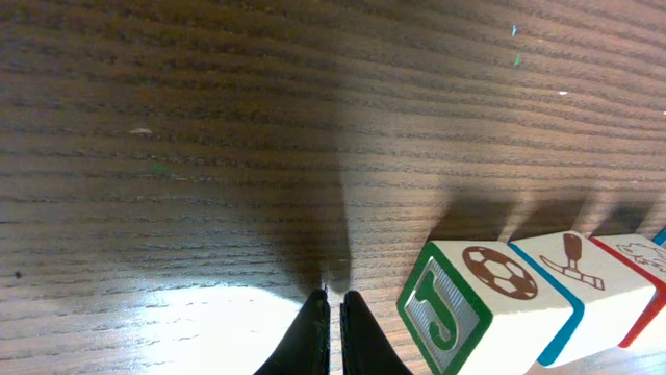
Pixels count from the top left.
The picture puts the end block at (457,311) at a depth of 9 centimeters.
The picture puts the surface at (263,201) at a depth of 8 centimeters.
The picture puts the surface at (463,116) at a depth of 8 centimeters.
